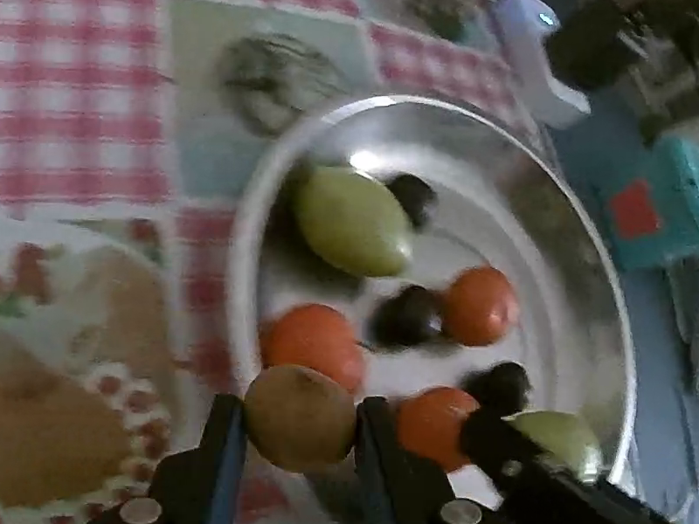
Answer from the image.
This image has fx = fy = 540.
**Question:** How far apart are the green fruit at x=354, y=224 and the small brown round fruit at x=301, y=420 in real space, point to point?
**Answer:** 11.4 cm

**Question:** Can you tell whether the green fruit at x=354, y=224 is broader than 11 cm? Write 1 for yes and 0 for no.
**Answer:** 0

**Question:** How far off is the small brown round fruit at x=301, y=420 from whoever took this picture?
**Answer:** 10.7 cm

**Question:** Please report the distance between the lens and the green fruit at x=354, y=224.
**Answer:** 20.8 cm

